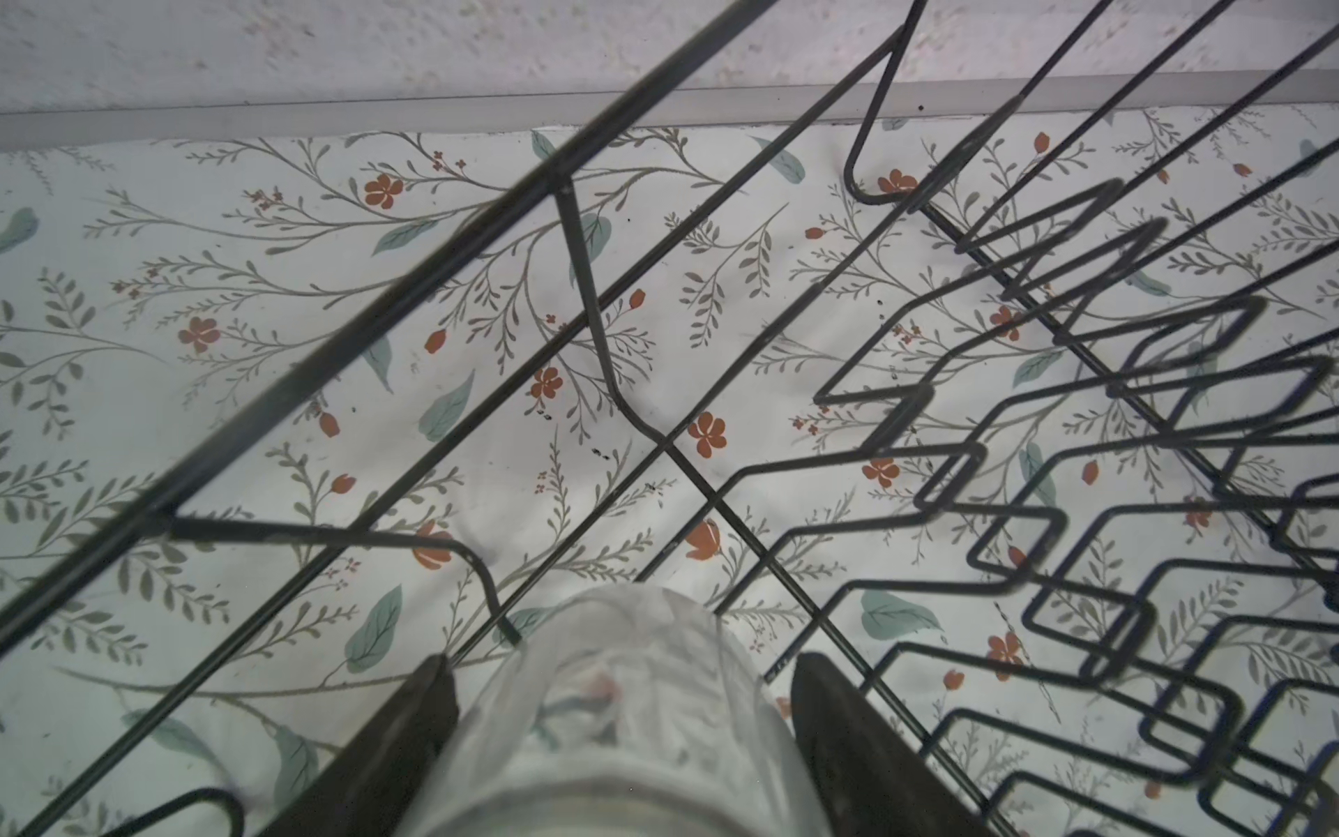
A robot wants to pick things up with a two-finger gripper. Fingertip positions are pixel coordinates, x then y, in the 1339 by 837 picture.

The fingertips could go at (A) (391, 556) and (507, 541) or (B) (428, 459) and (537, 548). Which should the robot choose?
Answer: A

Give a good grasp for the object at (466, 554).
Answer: [[409, 517], [521, 608]]

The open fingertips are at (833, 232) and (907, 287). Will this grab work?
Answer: No

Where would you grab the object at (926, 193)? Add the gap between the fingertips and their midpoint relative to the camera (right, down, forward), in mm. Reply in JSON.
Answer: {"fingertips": [[891, 175], [946, 224]], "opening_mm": 30, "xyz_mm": [121, -86, 200]}

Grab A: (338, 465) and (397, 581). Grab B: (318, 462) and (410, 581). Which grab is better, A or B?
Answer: A

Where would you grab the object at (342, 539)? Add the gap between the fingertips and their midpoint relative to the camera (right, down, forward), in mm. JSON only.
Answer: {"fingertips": [[341, 485], [388, 558]], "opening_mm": 31, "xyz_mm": [-98, 36, 170]}

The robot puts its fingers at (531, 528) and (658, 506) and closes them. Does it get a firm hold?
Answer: No

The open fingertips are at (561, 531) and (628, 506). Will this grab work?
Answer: No

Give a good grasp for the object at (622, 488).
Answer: [[572, 491], [619, 546]]

